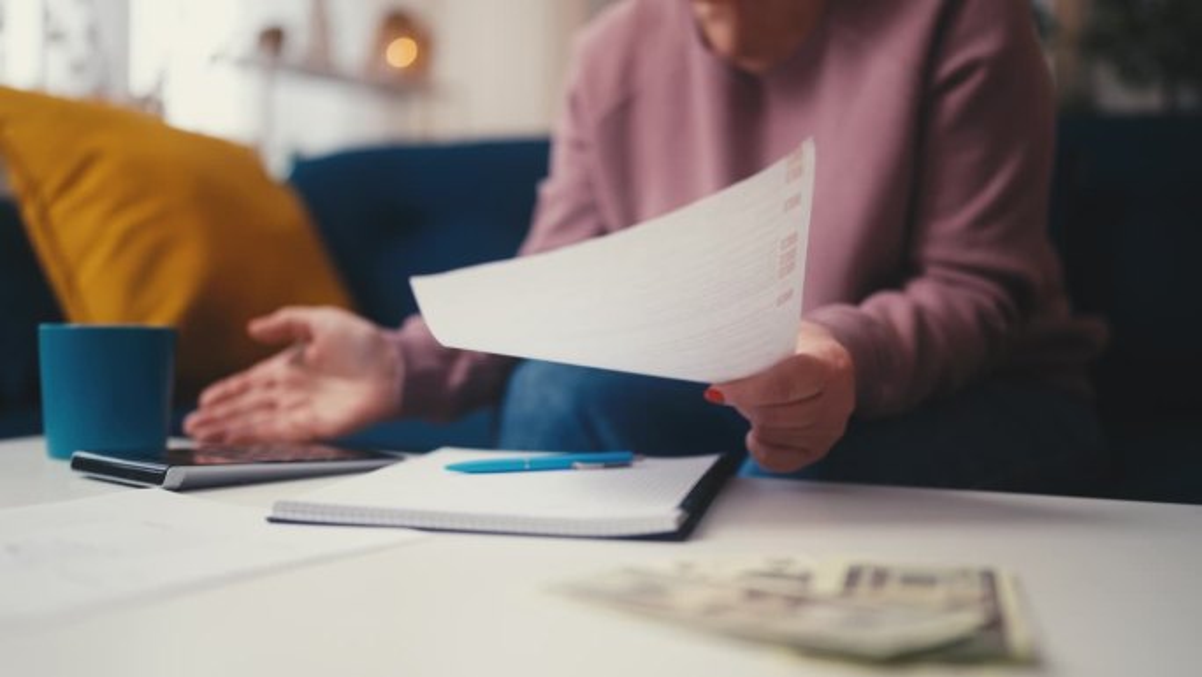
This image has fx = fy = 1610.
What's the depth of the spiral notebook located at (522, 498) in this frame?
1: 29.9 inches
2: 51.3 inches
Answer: 1
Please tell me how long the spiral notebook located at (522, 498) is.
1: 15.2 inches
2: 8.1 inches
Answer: 2
